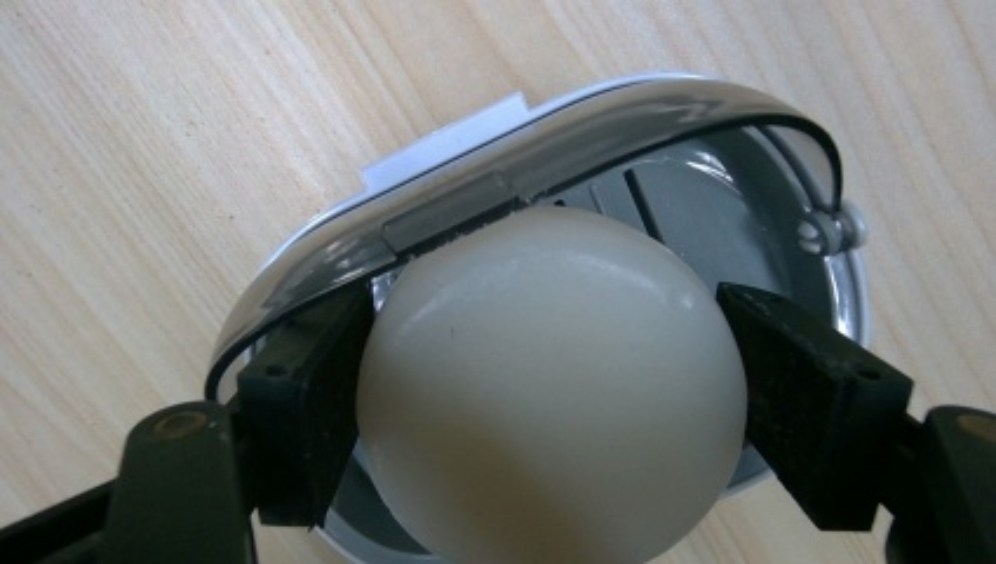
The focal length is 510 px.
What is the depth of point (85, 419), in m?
0.165
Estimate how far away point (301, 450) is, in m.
0.067
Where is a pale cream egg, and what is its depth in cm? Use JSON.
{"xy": [553, 377], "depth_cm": 7.5}
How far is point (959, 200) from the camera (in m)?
0.140
